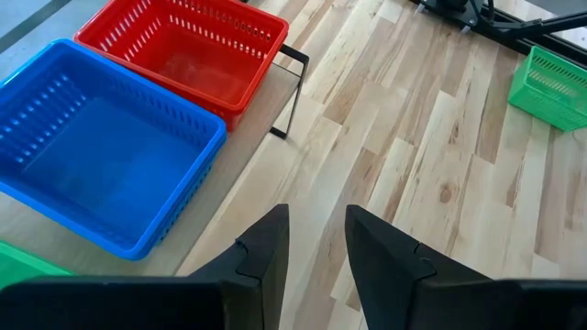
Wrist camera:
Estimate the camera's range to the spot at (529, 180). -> The spot at (529, 180) sits about 51.2 centimetres away.
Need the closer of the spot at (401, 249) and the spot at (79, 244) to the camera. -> The nearer one is the spot at (401, 249).
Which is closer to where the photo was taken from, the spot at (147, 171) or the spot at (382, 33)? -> The spot at (147, 171) sits closer.
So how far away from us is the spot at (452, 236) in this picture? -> Estimated at 45.2 centimetres.
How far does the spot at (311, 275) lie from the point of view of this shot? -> Maybe 40.0 centimetres.
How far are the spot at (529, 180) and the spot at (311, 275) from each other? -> I get 42.1 centimetres.
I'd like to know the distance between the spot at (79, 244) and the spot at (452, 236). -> It comes to 46.9 centimetres.
